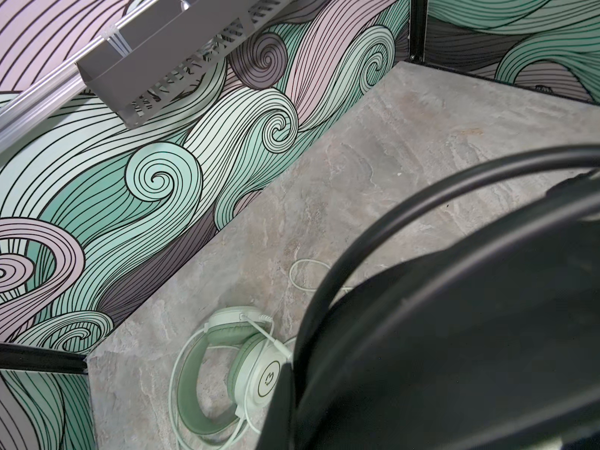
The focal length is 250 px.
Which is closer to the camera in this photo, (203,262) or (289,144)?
(203,262)

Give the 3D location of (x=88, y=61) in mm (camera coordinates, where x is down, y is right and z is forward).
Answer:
(-210, -290, 350)

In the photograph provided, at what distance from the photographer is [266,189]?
2.214 ft

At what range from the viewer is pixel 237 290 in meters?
0.550

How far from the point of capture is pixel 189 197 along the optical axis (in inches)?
23.31

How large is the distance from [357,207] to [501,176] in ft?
1.621

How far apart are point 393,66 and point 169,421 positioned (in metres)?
0.978

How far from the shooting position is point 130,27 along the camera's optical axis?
36.1cm

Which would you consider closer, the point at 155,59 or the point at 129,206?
the point at 155,59

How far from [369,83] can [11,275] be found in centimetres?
91.5

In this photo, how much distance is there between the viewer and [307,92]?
0.642m

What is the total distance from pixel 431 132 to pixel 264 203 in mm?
428

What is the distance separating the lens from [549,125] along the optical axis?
50.3cm

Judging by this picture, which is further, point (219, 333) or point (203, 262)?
point (203, 262)

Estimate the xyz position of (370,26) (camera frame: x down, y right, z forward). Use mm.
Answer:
(-470, 178, 654)

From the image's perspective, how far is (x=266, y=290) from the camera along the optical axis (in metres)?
0.527

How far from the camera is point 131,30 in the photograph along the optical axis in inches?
14.27

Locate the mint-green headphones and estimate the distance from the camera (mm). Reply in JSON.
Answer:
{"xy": [240, 362], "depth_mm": 371}
